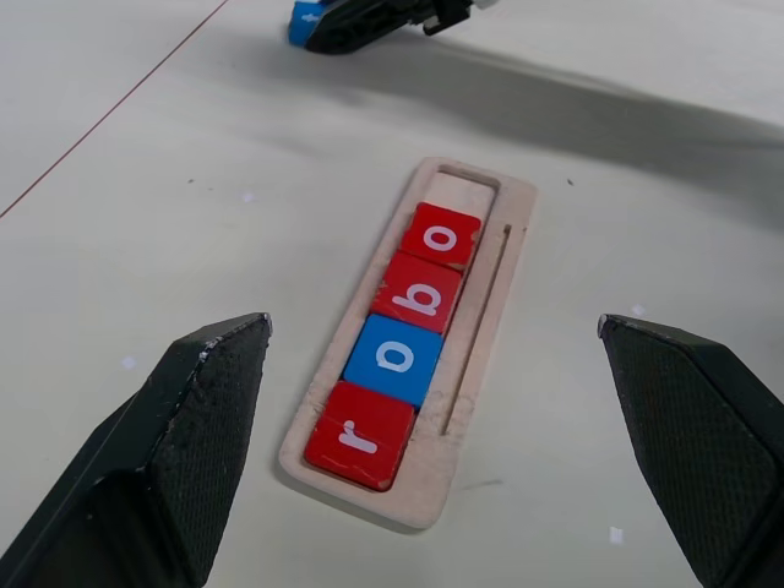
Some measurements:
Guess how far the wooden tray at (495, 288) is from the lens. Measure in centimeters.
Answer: 20.9 centimeters
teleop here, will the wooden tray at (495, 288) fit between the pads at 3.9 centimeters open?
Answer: no
